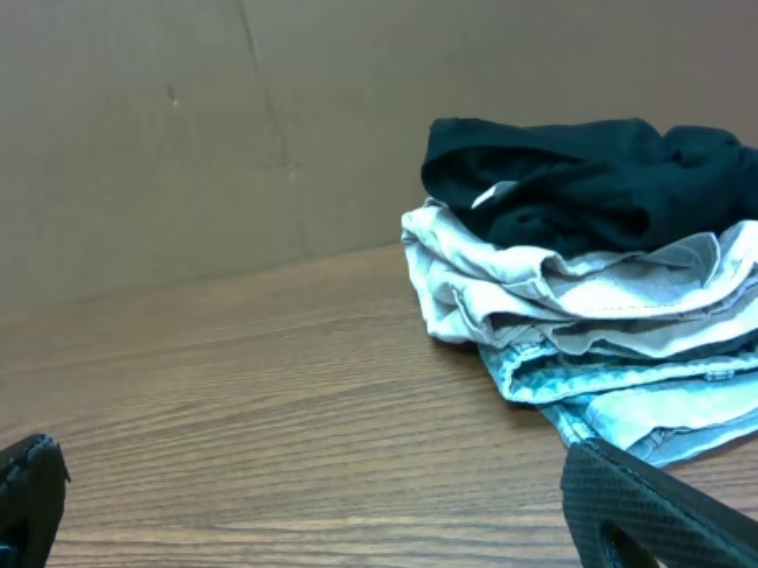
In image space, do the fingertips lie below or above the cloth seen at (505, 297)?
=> Below.
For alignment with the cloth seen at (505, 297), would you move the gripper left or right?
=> Right.
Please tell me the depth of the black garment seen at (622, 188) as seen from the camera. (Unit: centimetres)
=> Approx. 30.3 centimeters.
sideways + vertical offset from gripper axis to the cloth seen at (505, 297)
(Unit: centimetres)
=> 11.5 centimeters right, then 7.7 centimeters down.
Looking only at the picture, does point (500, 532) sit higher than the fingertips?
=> No.
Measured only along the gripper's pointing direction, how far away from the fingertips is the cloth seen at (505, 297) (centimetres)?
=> Approx. 21.4 centimeters.
